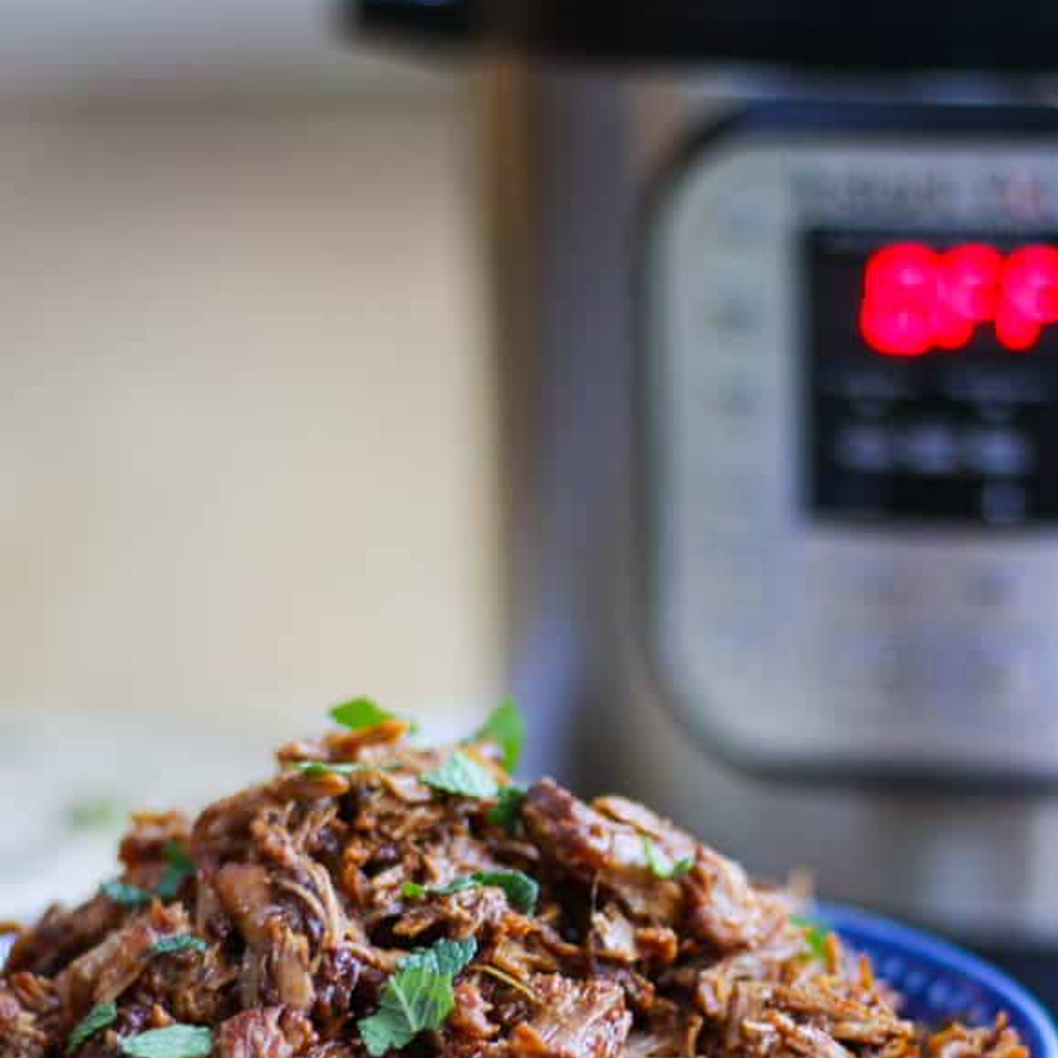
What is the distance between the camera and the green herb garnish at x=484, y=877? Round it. About 23 inches from the camera.
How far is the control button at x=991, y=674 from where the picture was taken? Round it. Close to 30 inches.
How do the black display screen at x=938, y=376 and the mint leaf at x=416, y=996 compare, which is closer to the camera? The mint leaf, by the look of it.
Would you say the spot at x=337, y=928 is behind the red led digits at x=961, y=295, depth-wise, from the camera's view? No.
